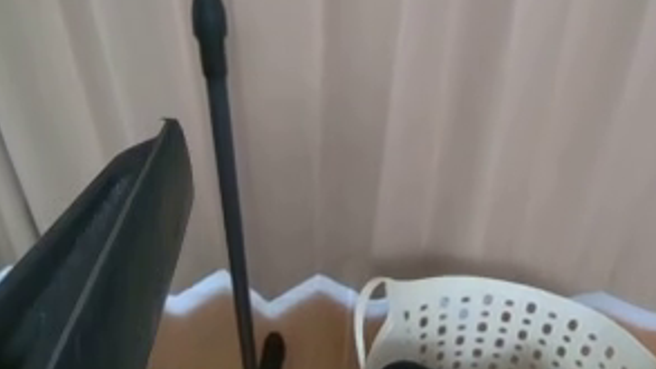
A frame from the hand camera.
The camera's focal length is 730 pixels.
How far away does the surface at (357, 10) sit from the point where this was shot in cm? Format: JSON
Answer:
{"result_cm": 104.7}
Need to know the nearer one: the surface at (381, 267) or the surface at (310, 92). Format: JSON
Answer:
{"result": "surface at (310, 92)"}
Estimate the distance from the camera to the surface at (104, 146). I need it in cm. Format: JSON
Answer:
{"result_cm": 124.7}
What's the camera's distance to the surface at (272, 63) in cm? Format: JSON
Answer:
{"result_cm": 112.1}
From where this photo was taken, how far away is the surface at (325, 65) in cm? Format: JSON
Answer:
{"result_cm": 115.6}
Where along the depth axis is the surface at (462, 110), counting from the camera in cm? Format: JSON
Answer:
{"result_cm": 114.7}
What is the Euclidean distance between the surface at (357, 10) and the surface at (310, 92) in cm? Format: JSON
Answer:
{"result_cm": 18.7}
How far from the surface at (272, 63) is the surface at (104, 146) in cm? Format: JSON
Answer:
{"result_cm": 33.4}
